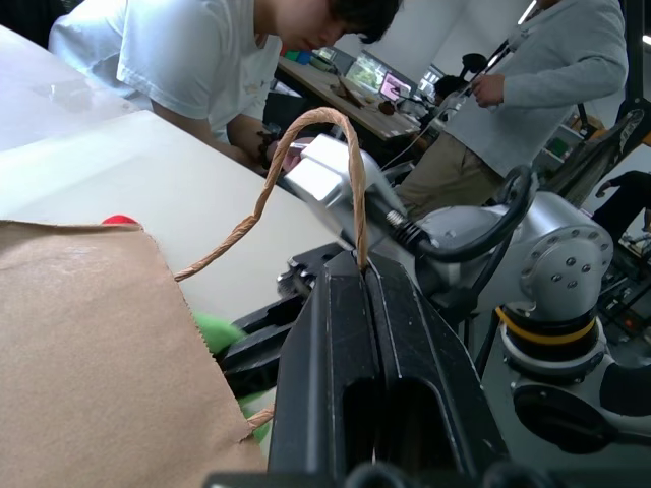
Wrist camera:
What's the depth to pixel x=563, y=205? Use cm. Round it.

23 centimeters

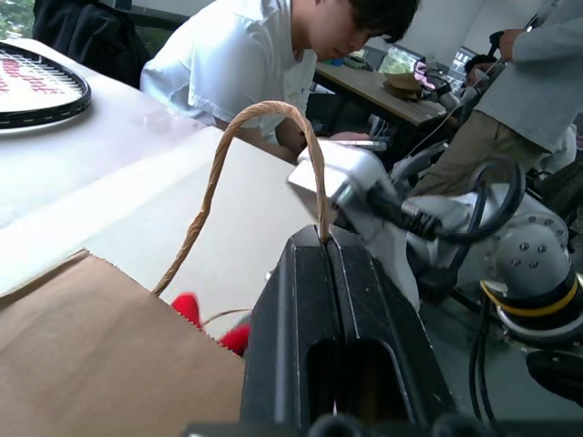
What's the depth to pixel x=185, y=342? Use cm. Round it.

14 centimeters

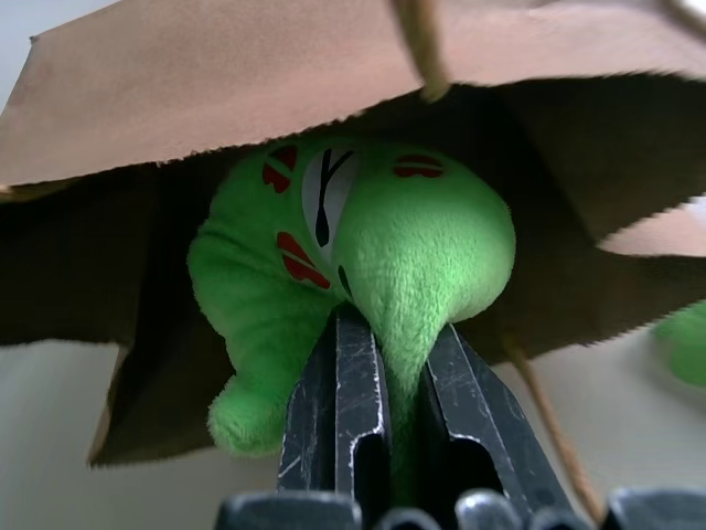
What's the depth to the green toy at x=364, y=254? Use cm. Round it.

8 centimeters

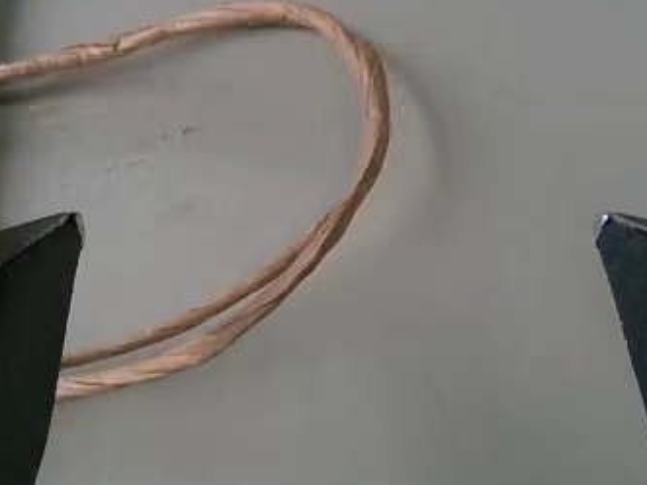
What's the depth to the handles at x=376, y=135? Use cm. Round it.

15 centimeters

